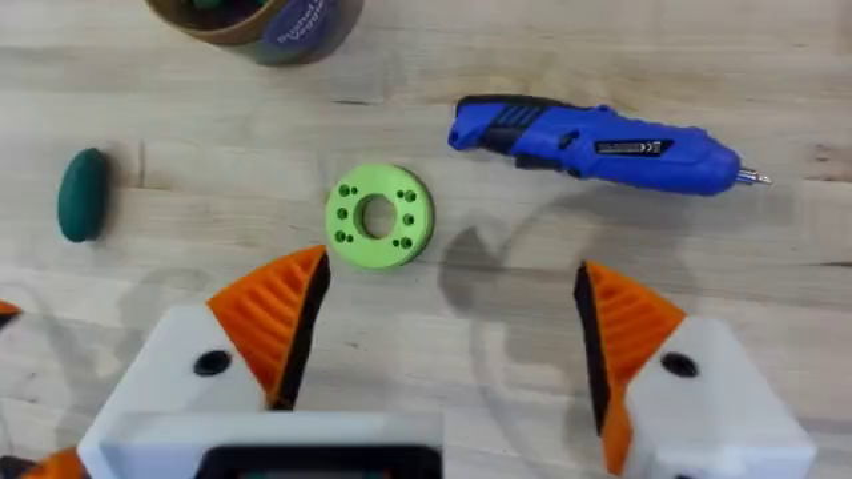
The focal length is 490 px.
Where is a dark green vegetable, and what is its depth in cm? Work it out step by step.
Position in the image: (84, 188)
Edge pixels: (79, 242), (87, 149)
Apparent size = √((87 − 79)² + (242 − 149)²) = 93 px
True size ≈ 8.9 cm
Distance = focal length × true size ÷ apparent size = 490 × 8.9 ÷ 93 = 46.9 cm
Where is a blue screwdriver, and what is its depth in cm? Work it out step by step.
Position in the image: (583, 141)
Edge pixels: (456, 119), (742, 166)
Apparent size = √((742 − 456)² + (166 − 119)²) = 290 px
True size ≈ 20.0 cm
Distance = focal length × true size ÷ apparent size = 490 × 20.0 ÷ 290 = 33.8 cm
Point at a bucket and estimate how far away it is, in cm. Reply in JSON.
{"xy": [273, 31], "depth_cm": 36.3}
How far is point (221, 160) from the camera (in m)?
0.457
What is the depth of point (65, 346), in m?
0.497
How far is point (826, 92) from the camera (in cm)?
34.7
